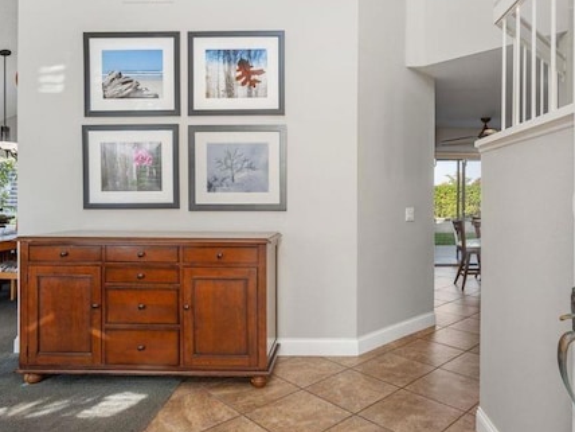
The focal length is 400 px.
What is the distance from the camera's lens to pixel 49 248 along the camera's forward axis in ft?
9.38

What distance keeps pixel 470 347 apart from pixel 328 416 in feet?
5.17

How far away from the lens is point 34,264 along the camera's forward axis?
288 cm

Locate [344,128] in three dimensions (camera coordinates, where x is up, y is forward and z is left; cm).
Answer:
(69, 310, -46)

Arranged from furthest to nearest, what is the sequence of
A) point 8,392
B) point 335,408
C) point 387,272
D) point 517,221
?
point 387,272, point 8,392, point 335,408, point 517,221

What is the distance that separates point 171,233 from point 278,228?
0.79m

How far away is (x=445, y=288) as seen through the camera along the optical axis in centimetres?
537

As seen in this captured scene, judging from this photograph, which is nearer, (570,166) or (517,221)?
(570,166)

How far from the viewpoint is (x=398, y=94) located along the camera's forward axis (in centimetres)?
340

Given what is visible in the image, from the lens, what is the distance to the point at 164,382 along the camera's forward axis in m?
2.82

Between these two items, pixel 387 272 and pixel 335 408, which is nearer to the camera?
pixel 335 408

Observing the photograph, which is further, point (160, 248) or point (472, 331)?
point (472, 331)

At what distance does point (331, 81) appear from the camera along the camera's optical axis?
311 centimetres

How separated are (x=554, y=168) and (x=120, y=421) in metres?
2.49

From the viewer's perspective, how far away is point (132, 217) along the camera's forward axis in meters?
3.37

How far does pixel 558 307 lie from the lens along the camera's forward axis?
1.31 meters

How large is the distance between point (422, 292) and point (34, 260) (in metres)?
3.05

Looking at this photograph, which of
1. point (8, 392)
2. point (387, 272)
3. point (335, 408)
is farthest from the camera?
point (387, 272)

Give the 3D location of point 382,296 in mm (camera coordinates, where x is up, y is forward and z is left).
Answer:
(-684, 3333, -817)

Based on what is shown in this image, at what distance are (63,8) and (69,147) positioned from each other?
1.09 metres

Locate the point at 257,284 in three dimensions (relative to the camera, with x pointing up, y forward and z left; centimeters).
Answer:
(-44, 264, 18)

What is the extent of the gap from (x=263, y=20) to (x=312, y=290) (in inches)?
84.8

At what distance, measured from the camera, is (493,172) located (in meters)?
1.83
